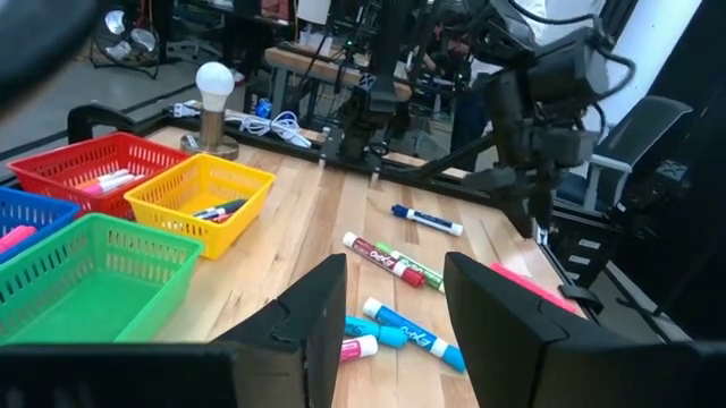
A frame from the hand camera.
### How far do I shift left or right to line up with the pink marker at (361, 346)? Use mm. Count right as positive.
-15

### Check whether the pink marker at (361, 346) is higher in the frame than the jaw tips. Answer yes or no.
No

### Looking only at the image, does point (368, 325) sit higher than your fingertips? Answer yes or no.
No

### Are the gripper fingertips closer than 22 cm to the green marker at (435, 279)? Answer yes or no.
No

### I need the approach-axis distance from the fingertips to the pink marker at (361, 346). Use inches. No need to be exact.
7

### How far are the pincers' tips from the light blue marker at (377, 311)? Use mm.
291

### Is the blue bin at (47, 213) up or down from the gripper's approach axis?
down

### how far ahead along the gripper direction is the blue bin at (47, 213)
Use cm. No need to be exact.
22

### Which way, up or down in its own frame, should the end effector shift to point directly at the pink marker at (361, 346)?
down

